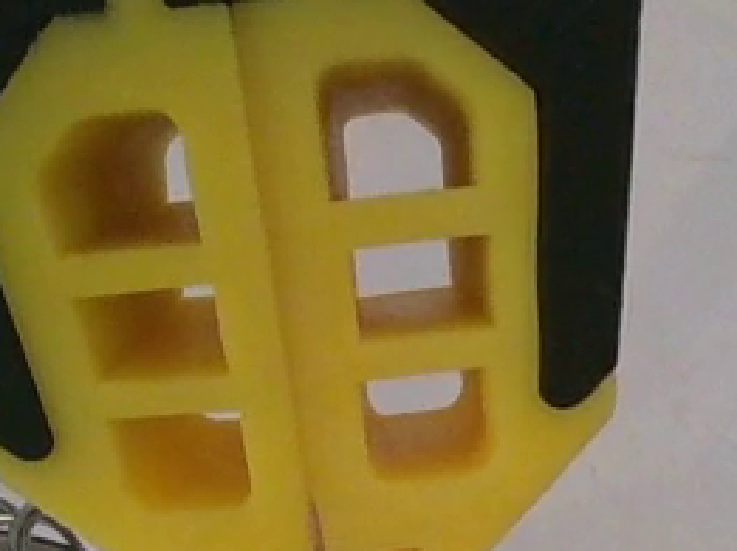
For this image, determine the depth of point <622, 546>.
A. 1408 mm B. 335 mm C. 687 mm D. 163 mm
B. 335 mm
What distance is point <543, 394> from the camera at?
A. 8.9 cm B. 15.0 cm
A. 8.9 cm
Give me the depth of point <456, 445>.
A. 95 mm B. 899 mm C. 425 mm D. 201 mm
A. 95 mm
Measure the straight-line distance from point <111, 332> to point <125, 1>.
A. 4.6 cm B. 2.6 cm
B. 2.6 cm
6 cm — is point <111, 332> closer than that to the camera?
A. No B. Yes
A. No
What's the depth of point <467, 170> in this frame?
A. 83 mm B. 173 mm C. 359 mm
A. 83 mm
